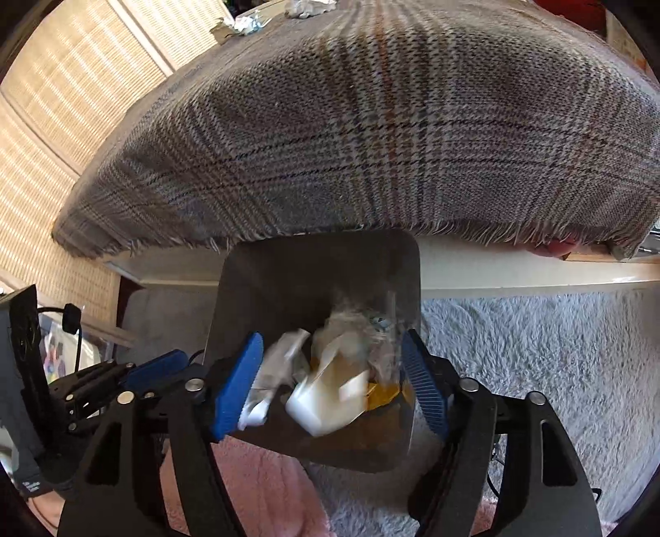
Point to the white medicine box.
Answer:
(330, 396)

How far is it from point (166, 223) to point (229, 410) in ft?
0.736

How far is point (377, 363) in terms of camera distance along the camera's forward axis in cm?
16.7

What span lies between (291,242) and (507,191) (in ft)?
0.597

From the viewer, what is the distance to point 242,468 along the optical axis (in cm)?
24.9

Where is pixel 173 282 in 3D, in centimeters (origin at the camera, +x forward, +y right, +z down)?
(55.0, -39.0, 2.7)

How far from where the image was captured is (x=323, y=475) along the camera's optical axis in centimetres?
32.3

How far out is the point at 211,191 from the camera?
172 mm

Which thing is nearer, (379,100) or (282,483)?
(379,100)

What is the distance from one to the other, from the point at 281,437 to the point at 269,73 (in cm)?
23.2

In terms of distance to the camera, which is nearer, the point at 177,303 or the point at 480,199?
the point at 480,199

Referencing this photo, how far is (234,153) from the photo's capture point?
0.135 m

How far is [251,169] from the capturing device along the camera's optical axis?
0.148 m

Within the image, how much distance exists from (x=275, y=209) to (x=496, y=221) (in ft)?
0.556

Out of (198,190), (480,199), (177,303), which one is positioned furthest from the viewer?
(177,303)

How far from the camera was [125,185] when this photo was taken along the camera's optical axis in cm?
16.4

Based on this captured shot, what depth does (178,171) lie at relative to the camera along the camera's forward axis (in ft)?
0.493

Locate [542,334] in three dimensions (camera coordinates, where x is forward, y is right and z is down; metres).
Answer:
(0.301, 0.354, 0.104)
